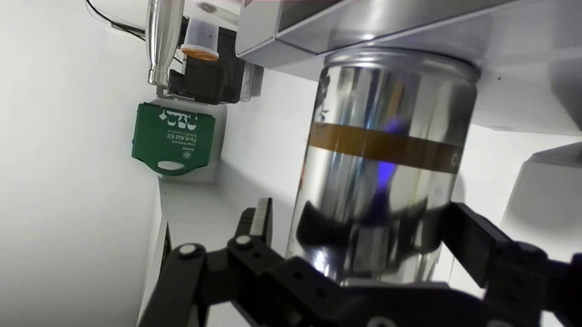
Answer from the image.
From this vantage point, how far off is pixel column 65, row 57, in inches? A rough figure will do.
It's 53 in away.
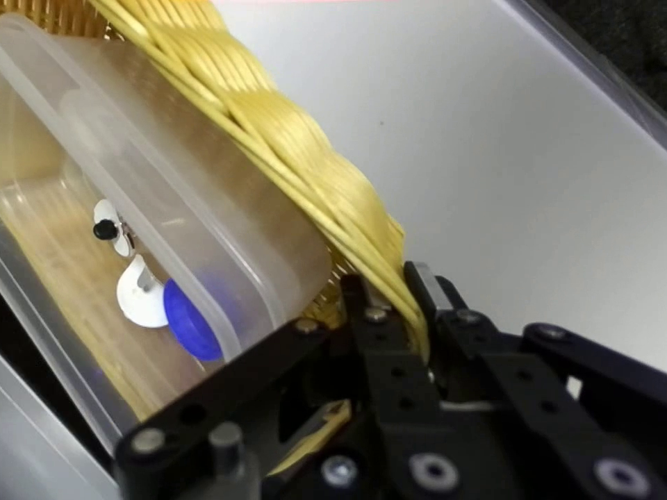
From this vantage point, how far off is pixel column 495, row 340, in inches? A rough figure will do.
It's 5 in away.
